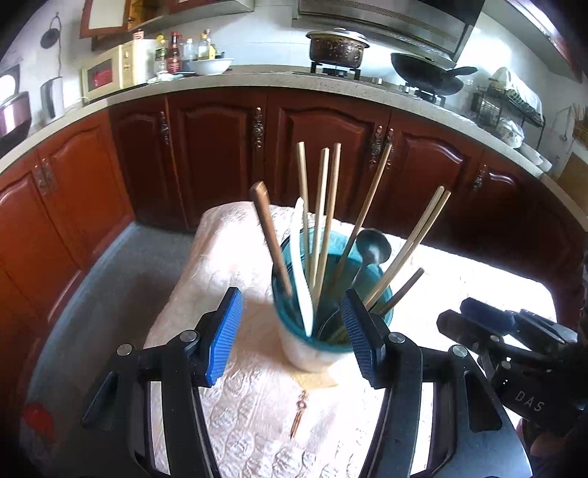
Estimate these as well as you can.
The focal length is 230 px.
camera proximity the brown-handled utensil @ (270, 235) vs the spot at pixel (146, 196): the brown-handled utensil @ (270, 235)
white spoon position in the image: (297, 260)
